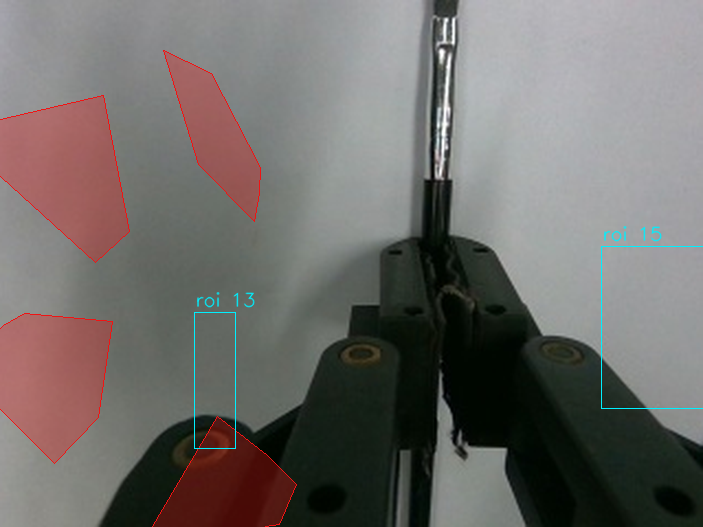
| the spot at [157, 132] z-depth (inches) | 4.0 |
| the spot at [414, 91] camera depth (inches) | 3.8 |
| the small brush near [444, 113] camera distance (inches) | 3.8 |
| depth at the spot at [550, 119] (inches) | 3.8 |
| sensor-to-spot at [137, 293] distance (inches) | 4.4 |
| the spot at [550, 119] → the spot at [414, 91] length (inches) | 1.1 |
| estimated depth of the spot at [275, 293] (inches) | 4.3 |
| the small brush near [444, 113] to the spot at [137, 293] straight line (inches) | 3.1 |
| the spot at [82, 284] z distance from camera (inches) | 4.4 |
